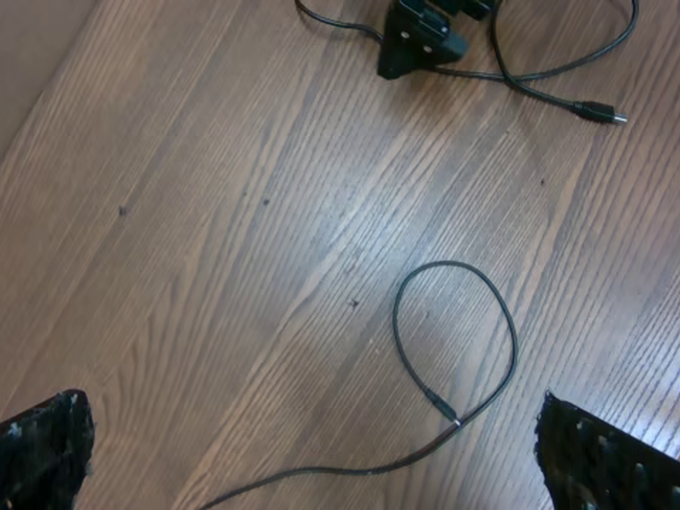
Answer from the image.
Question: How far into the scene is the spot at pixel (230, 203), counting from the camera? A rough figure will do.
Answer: 0.47 m.

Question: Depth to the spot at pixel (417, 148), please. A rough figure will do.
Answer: 0.46 m.

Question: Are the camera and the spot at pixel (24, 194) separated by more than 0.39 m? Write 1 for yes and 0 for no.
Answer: 1

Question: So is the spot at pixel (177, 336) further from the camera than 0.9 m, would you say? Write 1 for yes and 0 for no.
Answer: 0

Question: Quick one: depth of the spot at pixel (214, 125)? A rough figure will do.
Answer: 0.48 m.

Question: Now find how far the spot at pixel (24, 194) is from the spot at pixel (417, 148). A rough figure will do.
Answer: 0.43 m.

